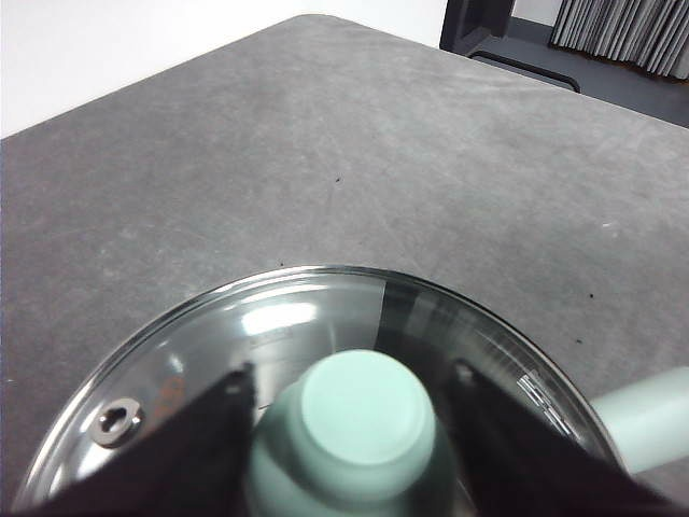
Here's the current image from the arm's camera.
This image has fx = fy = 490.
* **sensor-to-green knob at pixel (366, 415) distance:** 93 millimetres
* **range the green knob at pixel (366, 415) to point (553, 338):** 299 millimetres
* **lens-to-point (304, 428) distance:** 90 millimetres
* **point (411, 154) camera range:** 511 millimetres
* **lens-to-point (478, 363) distance:** 171 millimetres
* **farther object (point (582, 218) | point (416, 458)):** Point (582, 218)
